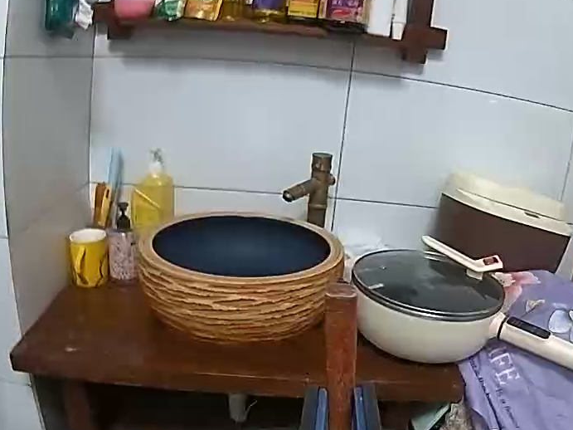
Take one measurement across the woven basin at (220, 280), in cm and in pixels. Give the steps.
Physical size ≈ 33.9 cm
Edges: (140, 278), (337, 278)
Apparent size = 337 − 140 = 197 px
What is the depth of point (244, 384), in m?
0.792
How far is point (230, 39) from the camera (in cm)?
102.3
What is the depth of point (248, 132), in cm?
110.3
